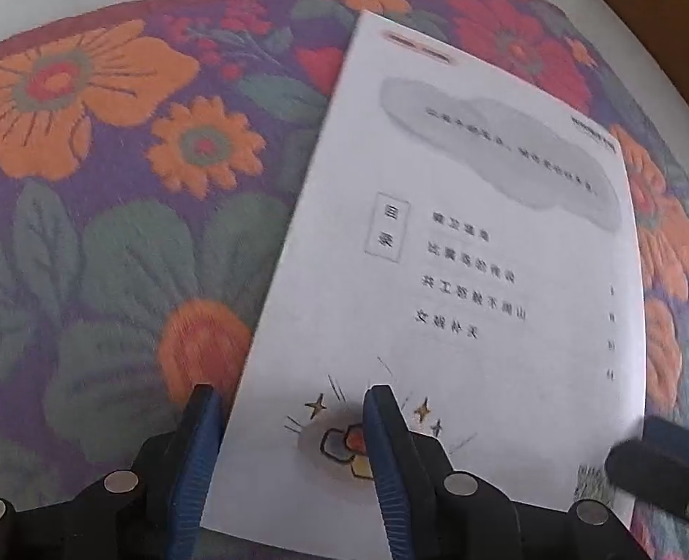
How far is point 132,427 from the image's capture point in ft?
0.361

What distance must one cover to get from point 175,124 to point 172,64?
35mm

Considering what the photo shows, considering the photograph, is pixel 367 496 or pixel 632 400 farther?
pixel 632 400

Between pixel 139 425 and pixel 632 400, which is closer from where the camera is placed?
pixel 139 425

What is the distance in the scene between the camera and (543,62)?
23.2 cm

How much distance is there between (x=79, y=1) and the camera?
174mm

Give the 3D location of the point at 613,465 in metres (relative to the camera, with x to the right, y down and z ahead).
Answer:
(0.096, 0.064, 0.128)

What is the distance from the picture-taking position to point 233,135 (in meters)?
0.153

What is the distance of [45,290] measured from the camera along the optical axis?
11.6 centimetres

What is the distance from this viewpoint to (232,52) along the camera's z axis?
0.558 ft

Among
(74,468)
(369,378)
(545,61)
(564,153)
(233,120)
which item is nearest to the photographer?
(74,468)

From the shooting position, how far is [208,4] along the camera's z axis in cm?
18.5

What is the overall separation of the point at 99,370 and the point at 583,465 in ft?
0.556

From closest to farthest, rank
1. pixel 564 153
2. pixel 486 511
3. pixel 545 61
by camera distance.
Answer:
pixel 486 511 → pixel 564 153 → pixel 545 61

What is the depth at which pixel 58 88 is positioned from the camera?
5.64 inches

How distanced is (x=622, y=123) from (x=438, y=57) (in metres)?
0.138

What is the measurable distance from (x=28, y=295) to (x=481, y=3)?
0.969 ft

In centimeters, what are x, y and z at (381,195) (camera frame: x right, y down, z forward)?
(1.3, -3.0, 15.7)

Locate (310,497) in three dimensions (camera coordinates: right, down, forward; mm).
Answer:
(-8, 61, 116)

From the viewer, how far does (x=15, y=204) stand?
12.2cm

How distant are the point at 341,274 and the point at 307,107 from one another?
0.071 m

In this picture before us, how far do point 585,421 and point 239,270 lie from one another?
5.44 inches
